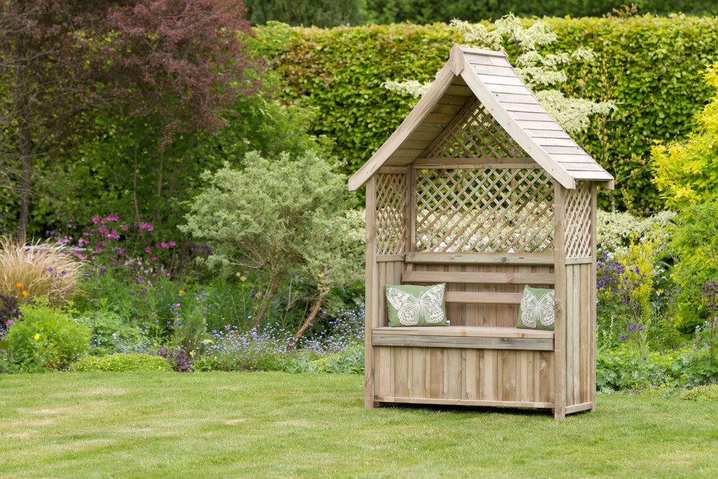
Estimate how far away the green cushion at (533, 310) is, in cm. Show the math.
Edge pixels: (535, 287), (535, 328)
True size: about 27.8 cm
Size in the image = 328 - 287 = 41 px
Focal length: about 1820 px
Distance from the camera = focal length * true size / size in the image = 1820 * 27.8 / 41 = 1234.0 cm
